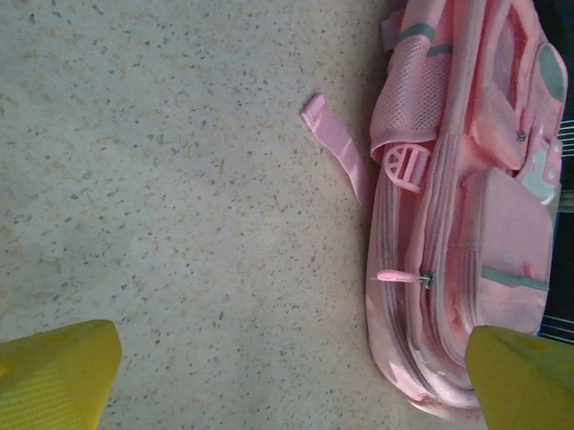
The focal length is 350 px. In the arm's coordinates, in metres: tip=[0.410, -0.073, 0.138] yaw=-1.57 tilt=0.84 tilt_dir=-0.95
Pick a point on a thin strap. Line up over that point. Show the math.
Thin strap: at (327, 130)
Where the gripper would land: (136, 272)
Error right in the picture ≈ 0.144 m
Error up in the picture ≈ 0.095 m
Picture right, in the arm's axes = (cos(yaw), sin(yaw)) = (cos(-1.57), sin(-1.57)) = (0.001, -1.000)
Picture up, in the arm's axes = (-sin(yaw), cos(yaw)) = (1.000, 0.001)
Move = error right × picture right + error up × picture up = 0.144 × (0.001, -1.000) + 0.095 × (1.000, 0.001) = (0.095, -0.144) m
Target = tip + move = (0.410, -0.073) + (0.095, -0.144) = (0.505, -0.217) m
Length of the move = √(0.095² + (-0.144)²) = 0.173 m
Lined up to begin with (within 0.02 m)? 0.173 ≥ 0.02, so no
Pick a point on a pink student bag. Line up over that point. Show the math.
Pink student bag: at (467, 148)
Where the gripper would land: (136, 272)
Error right in the picture ≈ 0.243 m
Error up in the picture ≈ 0.085 m
Picture right, in the arm's axes = (cos(yaw), sin(yaw)) = (cos(-1.57), sin(-1.57)) = (0.001, -1.000)
Picture up, in the arm's axes = (-sin(yaw), cos(yaw)) = (1.000, 0.001)
Move = error right × picture right + error up × picture up = 0.243 × (0.001, -1.000) + 0.085 × (1.000, 0.001) = (0.085, -0.243) m
Target = tip + move = (0.410, -0.073) + (0.085, -0.243) = (0.495, -0.316) m
Length of the move = √(0.085² + (-0.243)²) = 0.257 m
Lined up to begin with (within 0.02 m)? 0.257 ≥ 0.02, so no
